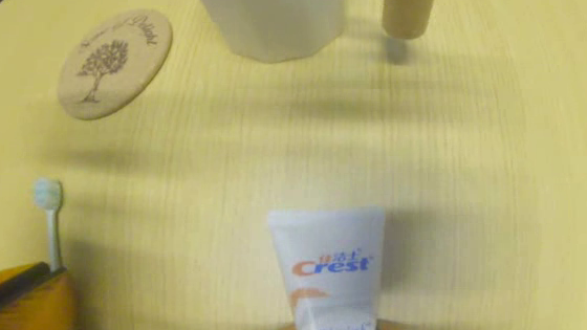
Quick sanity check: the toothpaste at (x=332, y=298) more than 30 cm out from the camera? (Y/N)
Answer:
N
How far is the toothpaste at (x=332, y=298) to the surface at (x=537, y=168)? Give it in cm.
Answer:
13.0 cm
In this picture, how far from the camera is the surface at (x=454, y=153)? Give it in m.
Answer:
0.152 m
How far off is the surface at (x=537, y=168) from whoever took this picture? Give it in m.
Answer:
0.143 m
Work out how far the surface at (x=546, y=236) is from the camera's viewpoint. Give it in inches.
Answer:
5.2 in
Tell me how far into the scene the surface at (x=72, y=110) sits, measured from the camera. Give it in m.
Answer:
0.189 m
